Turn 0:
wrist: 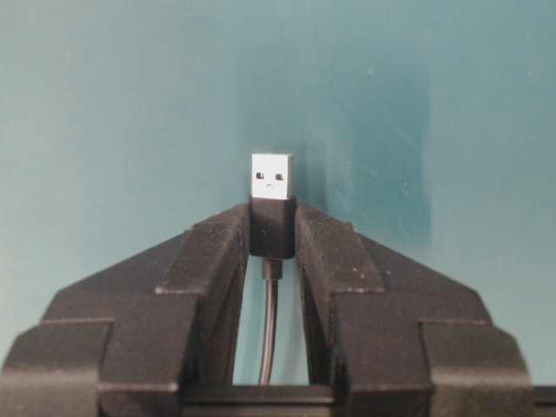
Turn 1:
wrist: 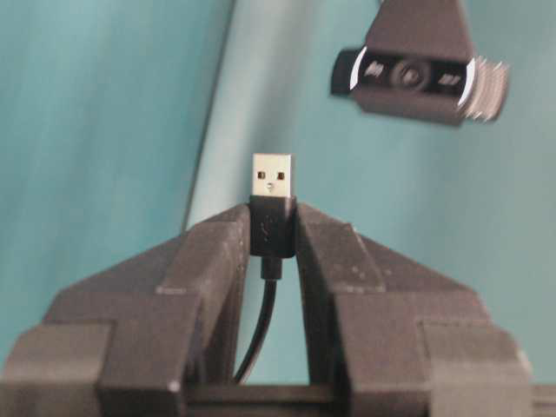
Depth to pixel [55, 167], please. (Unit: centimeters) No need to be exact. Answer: 35
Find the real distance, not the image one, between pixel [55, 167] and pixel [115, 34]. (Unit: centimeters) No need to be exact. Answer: 10
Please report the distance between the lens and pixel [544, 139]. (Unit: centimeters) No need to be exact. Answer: 52
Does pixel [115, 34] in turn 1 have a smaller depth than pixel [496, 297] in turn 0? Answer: No.
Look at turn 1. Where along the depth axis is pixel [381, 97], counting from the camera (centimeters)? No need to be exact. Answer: 24
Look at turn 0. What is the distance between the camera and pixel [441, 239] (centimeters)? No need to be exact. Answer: 19
